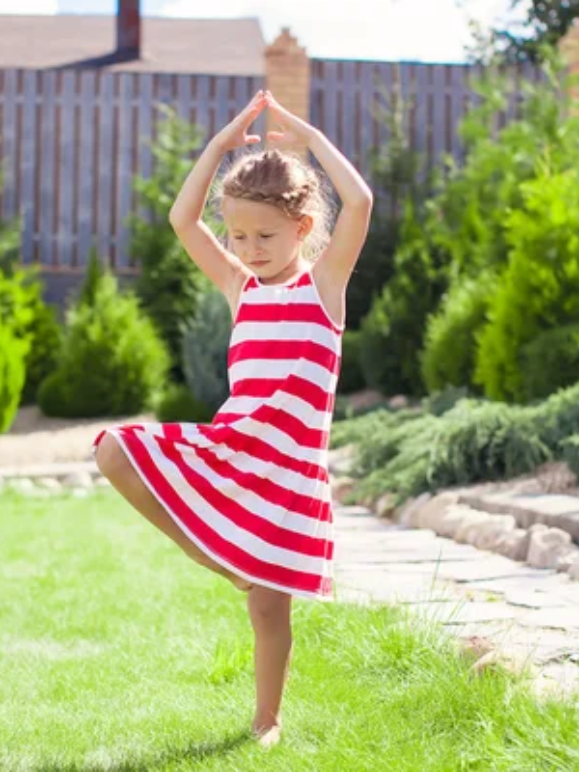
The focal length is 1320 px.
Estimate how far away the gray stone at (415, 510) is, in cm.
668.4
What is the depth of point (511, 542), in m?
5.34
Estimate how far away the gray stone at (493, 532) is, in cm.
560.5
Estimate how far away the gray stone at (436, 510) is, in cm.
643.4
